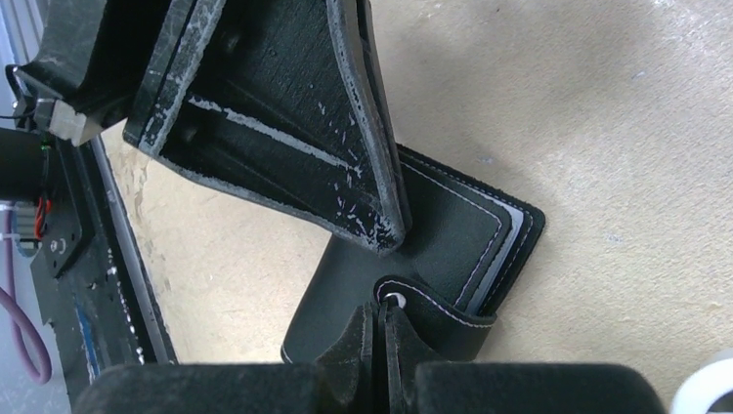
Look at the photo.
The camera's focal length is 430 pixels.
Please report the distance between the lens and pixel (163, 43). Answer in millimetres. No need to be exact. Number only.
99
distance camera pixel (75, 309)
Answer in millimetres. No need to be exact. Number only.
358
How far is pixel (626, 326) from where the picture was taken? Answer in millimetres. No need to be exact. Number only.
134
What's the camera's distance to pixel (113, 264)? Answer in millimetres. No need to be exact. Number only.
335
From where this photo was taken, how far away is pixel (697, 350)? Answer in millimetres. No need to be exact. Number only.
122
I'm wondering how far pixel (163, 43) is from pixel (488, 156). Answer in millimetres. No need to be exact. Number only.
117
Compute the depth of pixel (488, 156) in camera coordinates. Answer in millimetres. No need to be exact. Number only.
166
